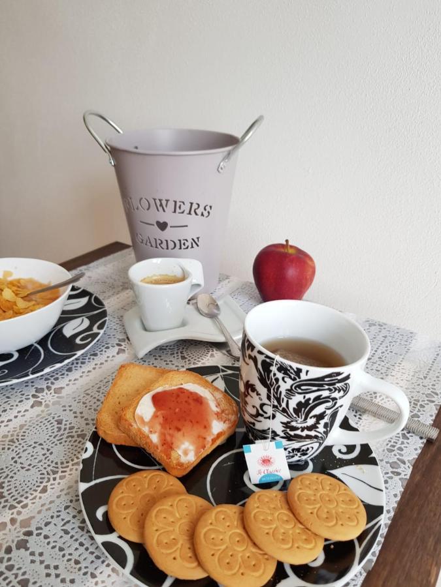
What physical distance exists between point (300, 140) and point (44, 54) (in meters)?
0.87

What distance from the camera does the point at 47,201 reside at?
146cm

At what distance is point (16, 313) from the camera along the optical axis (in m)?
0.55

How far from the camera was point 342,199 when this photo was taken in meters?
0.86

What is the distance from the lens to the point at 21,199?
1539 millimetres

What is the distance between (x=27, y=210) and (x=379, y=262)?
1.28m

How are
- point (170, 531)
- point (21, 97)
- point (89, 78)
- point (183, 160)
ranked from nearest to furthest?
point (170, 531) < point (183, 160) < point (89, 78) < point (21, 97)

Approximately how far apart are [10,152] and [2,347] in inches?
48.4

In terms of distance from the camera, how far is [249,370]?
382mm

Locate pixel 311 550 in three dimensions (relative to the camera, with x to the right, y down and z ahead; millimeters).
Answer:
(66, 188, 299)

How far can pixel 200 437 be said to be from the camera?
386 mm

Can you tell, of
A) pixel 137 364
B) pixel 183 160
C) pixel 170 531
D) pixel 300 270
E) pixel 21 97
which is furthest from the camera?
pixel 21 97

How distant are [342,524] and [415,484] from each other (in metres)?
0.14

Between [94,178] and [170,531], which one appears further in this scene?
[94,178]

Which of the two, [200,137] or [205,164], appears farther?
[200,137]

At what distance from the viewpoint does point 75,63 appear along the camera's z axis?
45.4 inches

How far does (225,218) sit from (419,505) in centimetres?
50

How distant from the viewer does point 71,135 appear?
1282mm

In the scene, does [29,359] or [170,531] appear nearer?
[170,531]

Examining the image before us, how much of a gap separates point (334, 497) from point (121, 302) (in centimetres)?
50

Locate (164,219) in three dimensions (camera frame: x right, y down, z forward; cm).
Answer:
(-9, -12, 66)

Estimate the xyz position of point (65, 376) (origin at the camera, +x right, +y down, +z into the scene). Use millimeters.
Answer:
(-205, 110, 542)

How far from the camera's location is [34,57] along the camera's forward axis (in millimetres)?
1245
